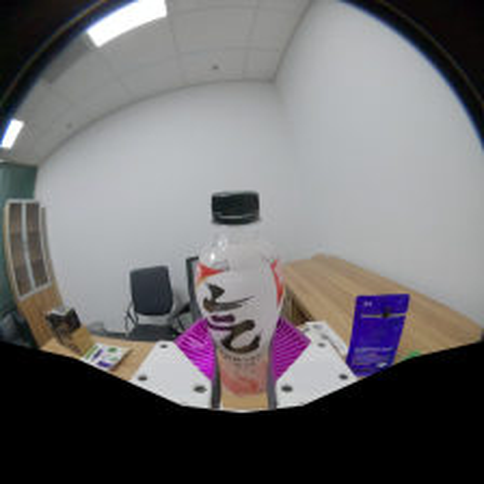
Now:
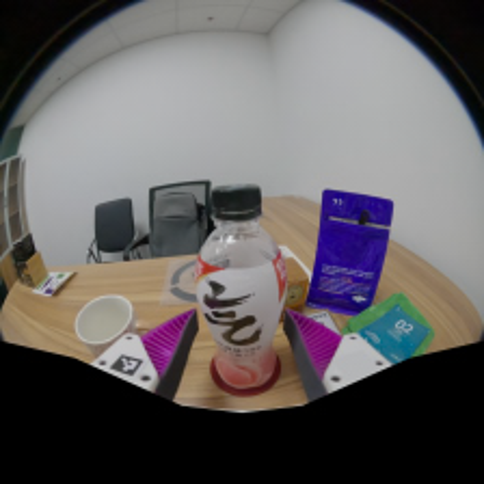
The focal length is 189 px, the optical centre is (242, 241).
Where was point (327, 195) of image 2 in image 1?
[360, 299]
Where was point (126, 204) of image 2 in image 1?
[162, 271]
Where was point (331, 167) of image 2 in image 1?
[357, 226]
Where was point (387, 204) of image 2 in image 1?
[404, 298]
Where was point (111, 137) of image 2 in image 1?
[140, 202]
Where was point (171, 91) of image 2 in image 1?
[195, 156]
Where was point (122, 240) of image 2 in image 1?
[160, 306]
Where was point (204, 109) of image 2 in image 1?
[229, 174]
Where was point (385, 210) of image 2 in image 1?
[403, 302]
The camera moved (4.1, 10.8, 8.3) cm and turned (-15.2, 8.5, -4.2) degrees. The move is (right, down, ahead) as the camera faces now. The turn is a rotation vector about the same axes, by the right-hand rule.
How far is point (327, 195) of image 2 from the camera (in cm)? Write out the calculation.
In image 1: (360, 299)
Lens distortion: too large to triangulate
Estimated depth ≈ 25.8 cm
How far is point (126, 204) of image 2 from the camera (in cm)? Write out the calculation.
In image 1: (162, 271)
Lens distortion: too large to triangulate
Estimated depth ≈ 117.7 cm
